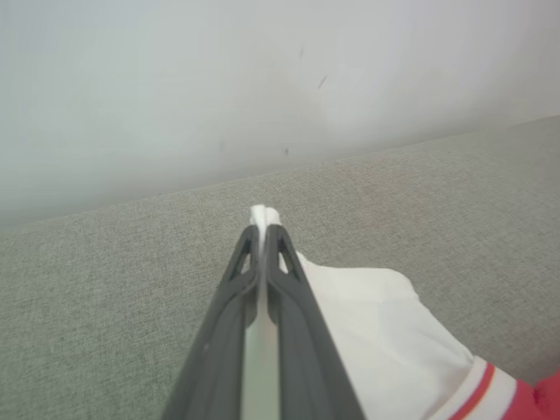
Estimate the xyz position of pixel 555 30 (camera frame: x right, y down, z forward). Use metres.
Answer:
(0.427, -0.278, 0.484)

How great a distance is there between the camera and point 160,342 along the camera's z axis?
139mm

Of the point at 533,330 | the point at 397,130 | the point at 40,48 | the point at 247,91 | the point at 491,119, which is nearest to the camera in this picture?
the point at 533,330

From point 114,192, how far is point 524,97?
69.4 cm

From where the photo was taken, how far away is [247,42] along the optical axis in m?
0.307

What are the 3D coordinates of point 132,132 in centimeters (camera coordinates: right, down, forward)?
(-15.6, -8.2, 31.5)

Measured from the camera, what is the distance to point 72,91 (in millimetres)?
266

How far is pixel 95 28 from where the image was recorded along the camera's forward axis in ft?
0.801

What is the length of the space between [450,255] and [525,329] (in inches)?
2.35

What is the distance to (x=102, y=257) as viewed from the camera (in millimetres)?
173

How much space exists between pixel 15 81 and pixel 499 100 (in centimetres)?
67.6

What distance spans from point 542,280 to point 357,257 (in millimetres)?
132

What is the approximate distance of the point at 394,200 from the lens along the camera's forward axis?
0.848 ft

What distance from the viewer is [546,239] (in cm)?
24.6

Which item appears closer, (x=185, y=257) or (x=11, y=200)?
(x=185, y=257)

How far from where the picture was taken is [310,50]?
34.1 cm

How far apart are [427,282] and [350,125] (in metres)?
0.297

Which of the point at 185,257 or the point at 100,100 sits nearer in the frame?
the point at 185,257

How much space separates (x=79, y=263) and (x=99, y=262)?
11mm

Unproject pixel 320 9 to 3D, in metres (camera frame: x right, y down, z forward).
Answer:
(0.042, -0.204, 0.316)

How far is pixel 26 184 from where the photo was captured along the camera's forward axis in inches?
11.72

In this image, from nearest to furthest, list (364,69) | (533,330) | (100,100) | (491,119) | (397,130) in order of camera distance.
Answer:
(533,330) → (100,100) → (364,69) → (397,130) → (491,119)
